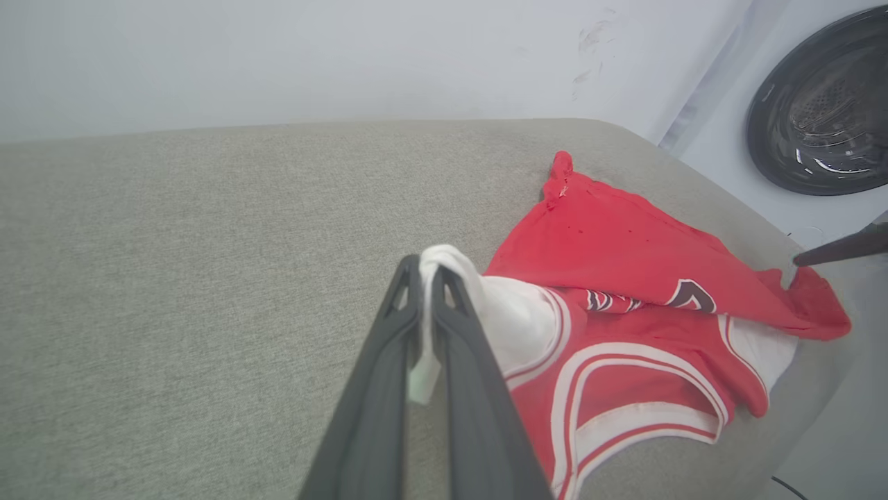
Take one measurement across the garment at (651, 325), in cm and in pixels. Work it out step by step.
Real size ≈ 29.4 cm
Edges: (552, 166), (719, 434)
Apparent size = sqrt((719 - 552)^2 + (434 - 166)^2) = 316 px
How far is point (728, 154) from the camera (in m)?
1.066
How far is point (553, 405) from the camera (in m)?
0.212
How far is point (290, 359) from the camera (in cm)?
20.1
